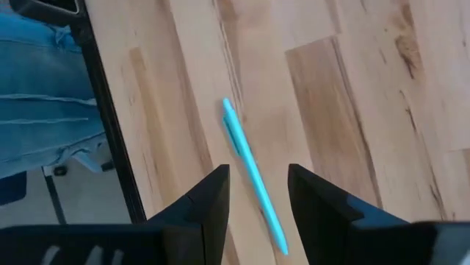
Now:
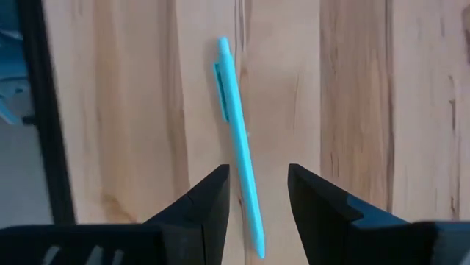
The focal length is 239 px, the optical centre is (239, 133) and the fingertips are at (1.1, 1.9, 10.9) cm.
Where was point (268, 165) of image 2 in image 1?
[277, 183]
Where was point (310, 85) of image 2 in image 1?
[293, 118]
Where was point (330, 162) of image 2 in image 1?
[322, 172]
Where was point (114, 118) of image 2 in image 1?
[166, 167]
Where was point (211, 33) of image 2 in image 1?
[216, 97]
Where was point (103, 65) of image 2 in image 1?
[152, 132]
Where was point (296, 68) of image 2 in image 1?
[281, 108]
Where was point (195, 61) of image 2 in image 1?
[210, 118]
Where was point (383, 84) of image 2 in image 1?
[349, 107]
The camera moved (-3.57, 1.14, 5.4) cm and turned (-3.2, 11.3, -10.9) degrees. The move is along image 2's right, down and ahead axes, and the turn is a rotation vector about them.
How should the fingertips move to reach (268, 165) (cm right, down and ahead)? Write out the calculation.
Match in image 1: (277, 183)
Lens distortion: small
With the camera's turn undone = (277, 183) rotated by (3.2, -11.3, 10.9) degrees = (221, 171)
Disparity in x = 221 − 268 = -47 px
Pixels from centre = 221 − 239 = -18 px
Depth = (focal length × move right − pixels from centre × move ahead) / disparity = (239 × (-3.57) − (-18) × 5.4) / (-47) = (-853.23 − (-97.2)) / (-47) = -756.03 / (-47) = 16.1 cm
Right of the camera = (x − centre x) × depth / focal length = (268 − 239) × 16.1 / 239 = 2.0 cm
Down from the camera = (y − centre y) × depth / focal length = (165 − 133) × 16.1 / 239 = 2.2 cm
Offset = (right, down, depth) − fingertips = (2.0, 2.2, 16.1) − (1.1, 1.9, 10.9) = (0.9, 0.3, 5.2) cm
Between the fingers? no
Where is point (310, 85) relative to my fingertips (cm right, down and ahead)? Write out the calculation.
Match in image 1: (293, 118)
Lens distortion: small
With the camera's turn undone = (293, 118) rotated by (3.2, -11.3, 10.9) degrees = (248, 111)
Disparity in x = 248 − 310 = -62 px
Pixels from centre = 248 − 239 = 9 px
Depth = (focal length × move right − pixels from centre × move ahead) / disparity = (239 × (-3.57) − 9 × 5.4) / (-62) = (-853.23 − 48.6) / (-62) = -901.83 / (-62) = 14.5 cm
Right of the camera = (x − centre x) × depth / focal length = (310 − 239) × 14.5 / 239 = 4.3 cm
Down from the camera = (y − centre y) × depth / focal length = (85 − 133) × 14.5 / 239 = -2.9 cm
Offset = (right, down, depth) − fingertips = (4.3, -2.9, 14.5) − (1.1, 1.9, 10.9) = (3.2, -4.8, 3.6) cm
Between the fingers? no
